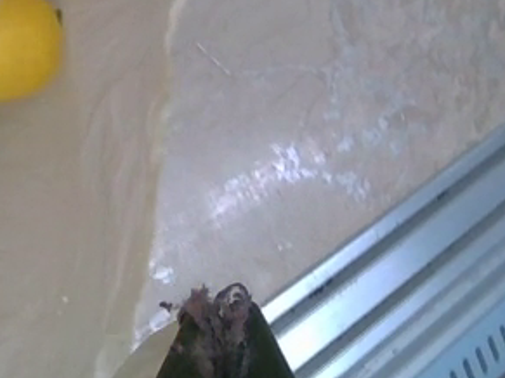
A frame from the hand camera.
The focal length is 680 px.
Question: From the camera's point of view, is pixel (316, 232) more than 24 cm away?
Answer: Yes.

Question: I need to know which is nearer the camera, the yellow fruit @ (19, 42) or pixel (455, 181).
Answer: yellow fruit @ (19, 42)

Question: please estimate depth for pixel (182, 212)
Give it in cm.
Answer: 31.3

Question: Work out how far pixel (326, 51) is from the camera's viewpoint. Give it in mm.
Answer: 341

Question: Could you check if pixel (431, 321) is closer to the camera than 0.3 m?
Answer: No.

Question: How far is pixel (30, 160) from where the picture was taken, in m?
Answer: 0.276

